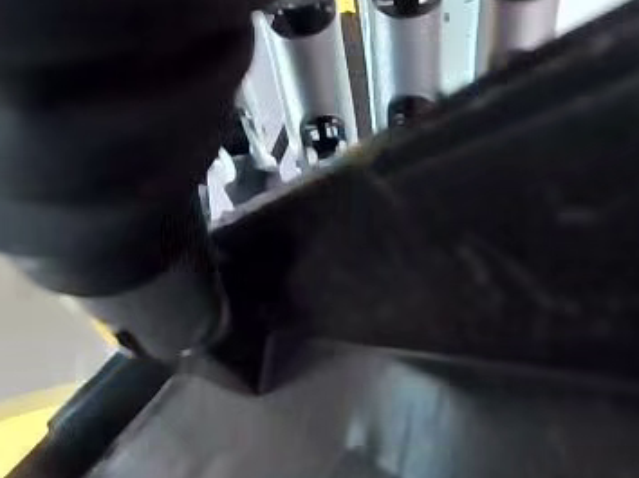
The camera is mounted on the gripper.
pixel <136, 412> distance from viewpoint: 0.142 m
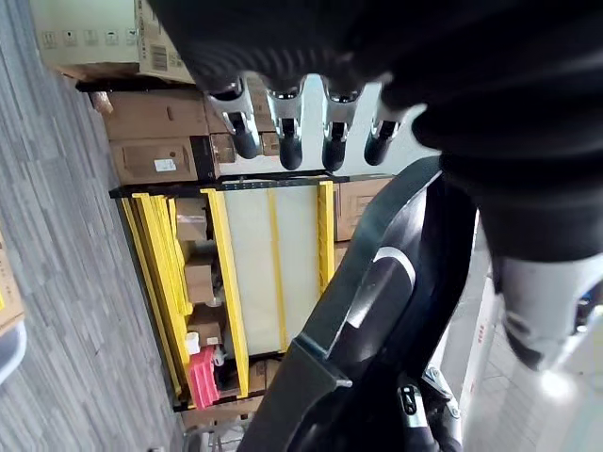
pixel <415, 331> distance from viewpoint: 0.212 m
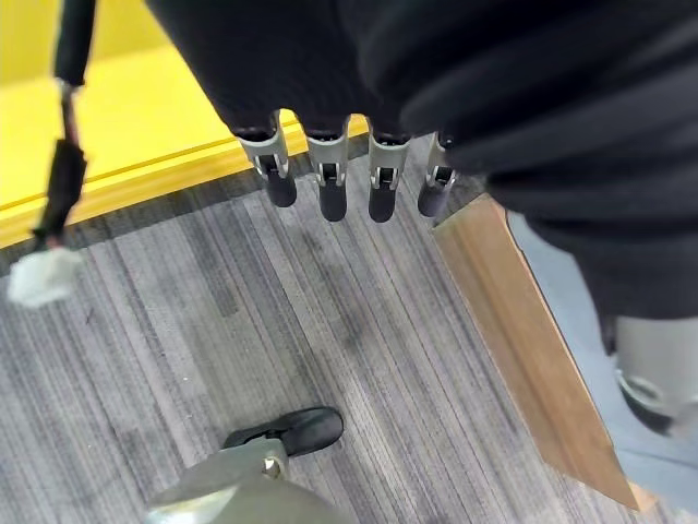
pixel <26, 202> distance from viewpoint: 0.364 m
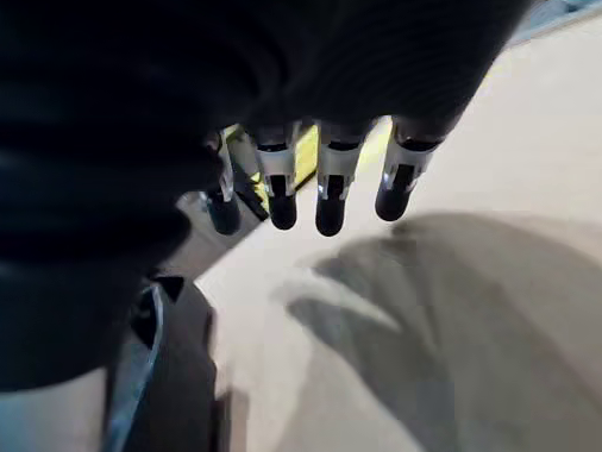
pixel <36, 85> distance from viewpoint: 0.045 m
